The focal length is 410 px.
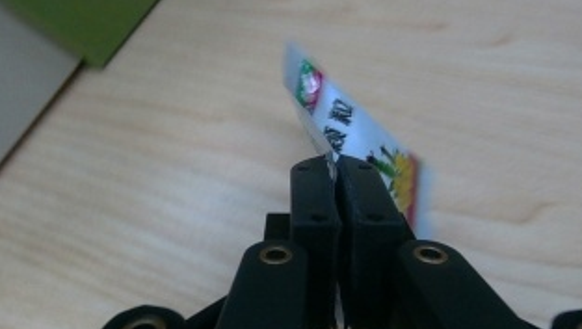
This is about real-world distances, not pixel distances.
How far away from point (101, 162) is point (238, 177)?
0.057 metres

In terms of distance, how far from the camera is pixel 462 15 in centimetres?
21.9

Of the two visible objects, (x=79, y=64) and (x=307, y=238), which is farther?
(x=79, y=64)

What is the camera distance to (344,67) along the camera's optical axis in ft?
0.642

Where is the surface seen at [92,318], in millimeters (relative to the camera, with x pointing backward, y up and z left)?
(-130, -50, 65)

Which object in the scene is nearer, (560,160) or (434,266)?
(434,266)

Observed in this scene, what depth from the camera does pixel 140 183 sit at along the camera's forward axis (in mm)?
158

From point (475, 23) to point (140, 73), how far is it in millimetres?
173

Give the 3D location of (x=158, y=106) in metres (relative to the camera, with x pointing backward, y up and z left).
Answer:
(-0.180, 0.026, 0.059)

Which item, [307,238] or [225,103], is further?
[225,103]

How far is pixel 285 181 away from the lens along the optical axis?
0.160 metres

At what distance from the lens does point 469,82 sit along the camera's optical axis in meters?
0.191

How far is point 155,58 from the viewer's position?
7.81 inches

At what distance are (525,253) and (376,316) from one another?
94 mm

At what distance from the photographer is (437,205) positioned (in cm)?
15.4

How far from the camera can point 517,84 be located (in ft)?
0.624

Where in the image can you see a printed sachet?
(356, 142)

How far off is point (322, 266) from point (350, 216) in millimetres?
11
